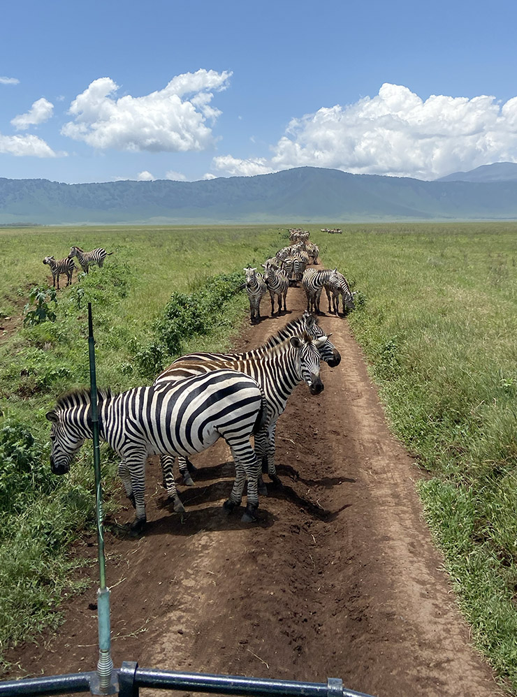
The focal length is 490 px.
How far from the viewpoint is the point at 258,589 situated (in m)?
4.95

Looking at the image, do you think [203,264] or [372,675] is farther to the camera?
[203,264]

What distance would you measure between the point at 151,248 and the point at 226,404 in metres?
36.5

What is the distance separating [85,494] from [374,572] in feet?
12.1

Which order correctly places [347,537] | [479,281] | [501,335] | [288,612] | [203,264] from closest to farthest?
[288,612] < [347,537] < [501,335] < [479,281] < [203,264]

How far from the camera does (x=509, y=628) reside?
4.21 m

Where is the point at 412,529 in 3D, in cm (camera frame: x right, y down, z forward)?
(186, 218, 594)

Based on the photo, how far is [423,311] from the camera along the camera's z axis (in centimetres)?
1434

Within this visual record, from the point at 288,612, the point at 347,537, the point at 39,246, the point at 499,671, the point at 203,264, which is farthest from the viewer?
the point at 39,246

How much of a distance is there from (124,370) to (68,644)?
21.3 feet

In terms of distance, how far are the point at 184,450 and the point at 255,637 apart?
229 cm

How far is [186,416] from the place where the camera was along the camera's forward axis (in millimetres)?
5918

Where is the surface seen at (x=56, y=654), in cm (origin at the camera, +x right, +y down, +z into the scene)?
(-175, 265, 427)

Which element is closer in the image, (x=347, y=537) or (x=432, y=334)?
(x=347, y=537)

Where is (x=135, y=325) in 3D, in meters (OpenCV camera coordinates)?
(-3.52, -0.65, 14.05)

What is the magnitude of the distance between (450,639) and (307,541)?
1.92 meters

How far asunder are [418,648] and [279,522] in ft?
7.25

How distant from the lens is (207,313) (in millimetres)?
15789

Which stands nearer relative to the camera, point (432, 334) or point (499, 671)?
point (499, 671)

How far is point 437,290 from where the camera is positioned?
59.1 feet

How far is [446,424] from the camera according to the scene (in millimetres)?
8094

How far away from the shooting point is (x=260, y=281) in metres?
17.4

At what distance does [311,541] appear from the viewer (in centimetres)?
591
